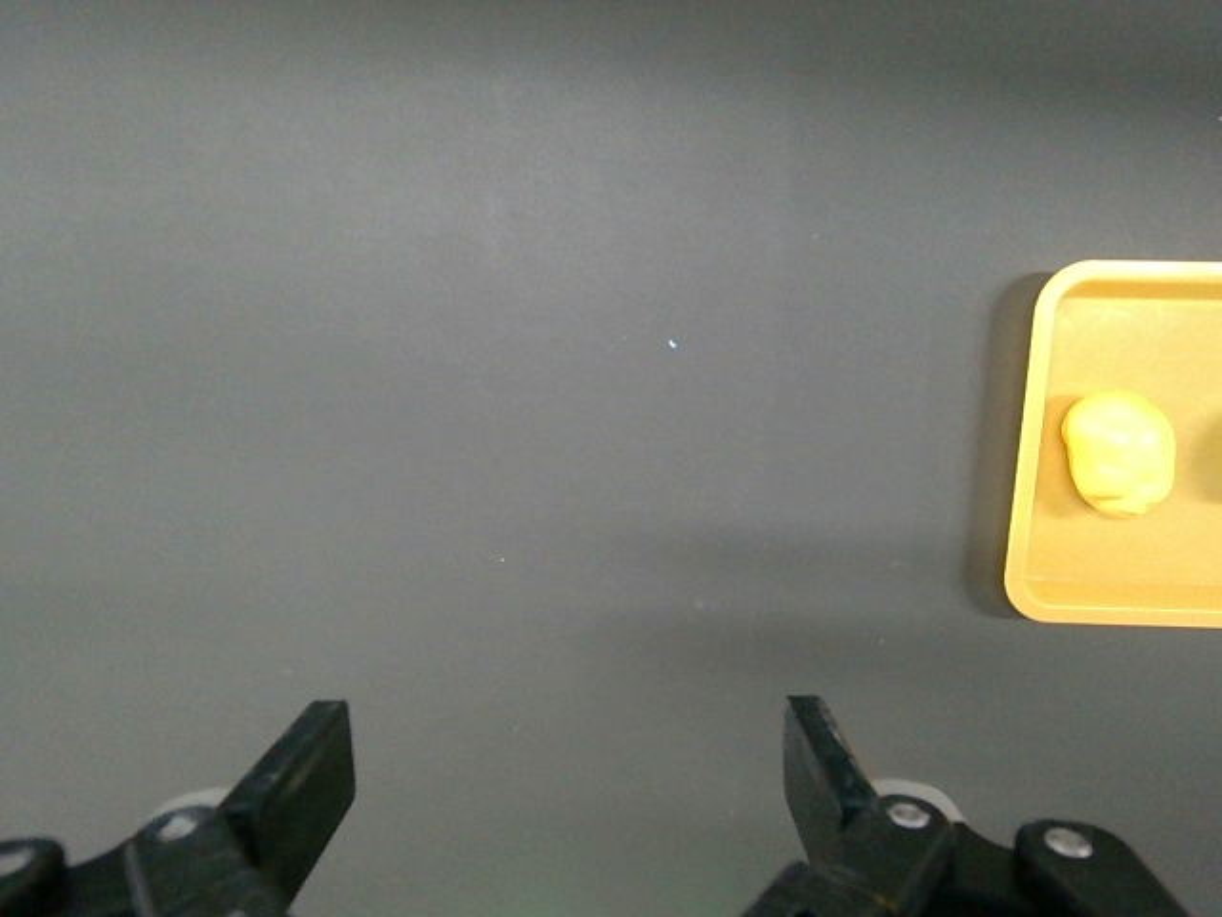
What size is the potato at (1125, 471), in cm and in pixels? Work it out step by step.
Actual size ≈ 9.4 cm
Opposite edges: (1108, 392), (1136, 517)
Size in the image = sqrt((1136 - 1108)^2 + (517 - 392)^2) = 128 px
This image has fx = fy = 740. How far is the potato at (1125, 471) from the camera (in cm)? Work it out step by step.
Distance from the camera = focal length * actual size / size in the image = 740 * 9.4 / 128 = 54.3 cm
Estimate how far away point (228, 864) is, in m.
0.09
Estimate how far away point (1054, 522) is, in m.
0.56
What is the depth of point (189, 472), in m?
0.59
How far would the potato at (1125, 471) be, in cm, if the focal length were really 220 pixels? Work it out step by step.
Distance from the camera = focal length * actual size / size in the image = 220 * 9.4 / 128 = 16.2 cm
